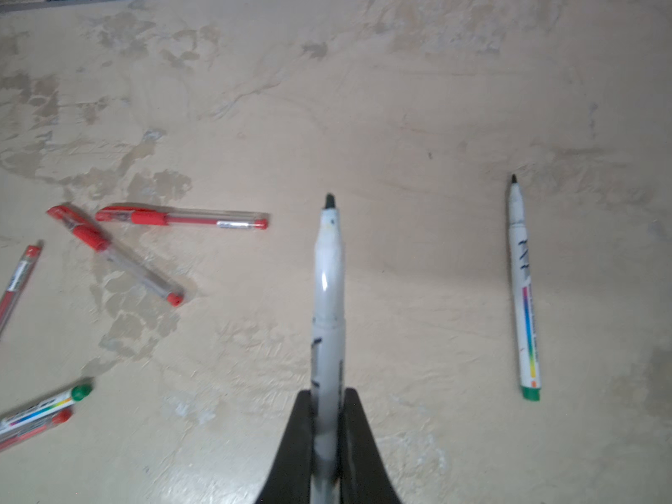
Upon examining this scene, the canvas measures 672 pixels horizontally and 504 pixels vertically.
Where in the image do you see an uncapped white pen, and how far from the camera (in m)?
(329,284), 0.075 m

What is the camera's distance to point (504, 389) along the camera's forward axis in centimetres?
18.8

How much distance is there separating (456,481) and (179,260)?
246mm

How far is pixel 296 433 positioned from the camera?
0.075 m

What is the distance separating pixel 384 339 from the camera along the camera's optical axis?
0.200m

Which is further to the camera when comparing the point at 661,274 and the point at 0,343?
the point at 0,343

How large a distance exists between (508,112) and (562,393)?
0.184 metres

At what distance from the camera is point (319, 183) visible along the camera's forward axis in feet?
0.739

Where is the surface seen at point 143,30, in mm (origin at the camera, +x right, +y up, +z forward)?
(-193, 207, 274)

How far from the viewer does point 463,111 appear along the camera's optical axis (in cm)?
22.2

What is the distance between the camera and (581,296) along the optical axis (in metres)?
0.192

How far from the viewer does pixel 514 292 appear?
0.631 ft

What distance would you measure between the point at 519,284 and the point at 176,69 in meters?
0.333

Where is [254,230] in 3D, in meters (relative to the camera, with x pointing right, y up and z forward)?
(-0.065, 0.016, 0.225)

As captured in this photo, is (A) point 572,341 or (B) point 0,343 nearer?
(A) point 572,341

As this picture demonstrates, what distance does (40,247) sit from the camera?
24.5 cm

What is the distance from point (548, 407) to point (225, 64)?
35.1 centimetres

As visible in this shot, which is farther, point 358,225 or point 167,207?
point 167,207
